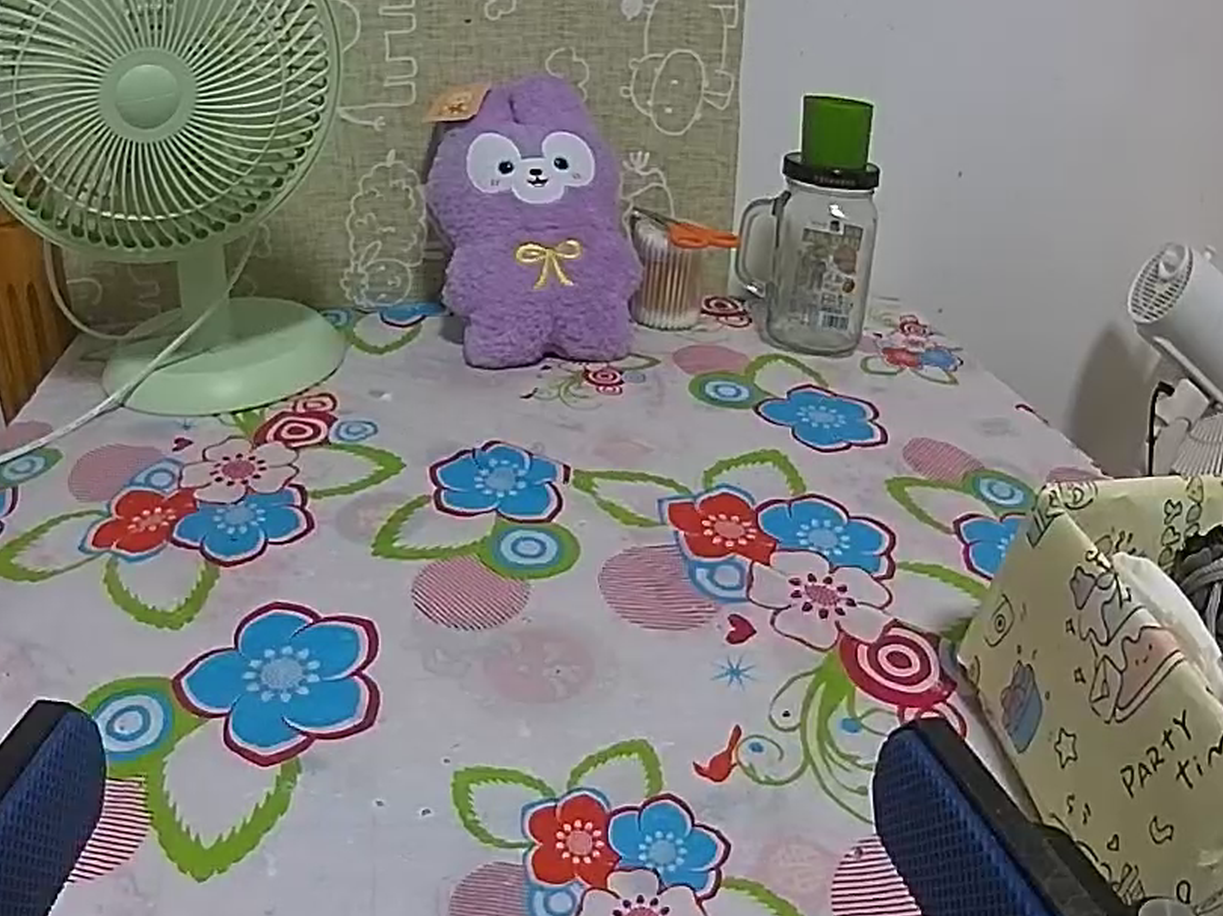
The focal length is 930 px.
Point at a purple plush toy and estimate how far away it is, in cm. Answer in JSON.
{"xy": [545, 266], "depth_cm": 61.6}
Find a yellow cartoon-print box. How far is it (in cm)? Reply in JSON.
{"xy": [1124, 749], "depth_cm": 23.0}
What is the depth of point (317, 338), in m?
0.638
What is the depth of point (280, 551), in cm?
44.7
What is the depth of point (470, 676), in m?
0.368
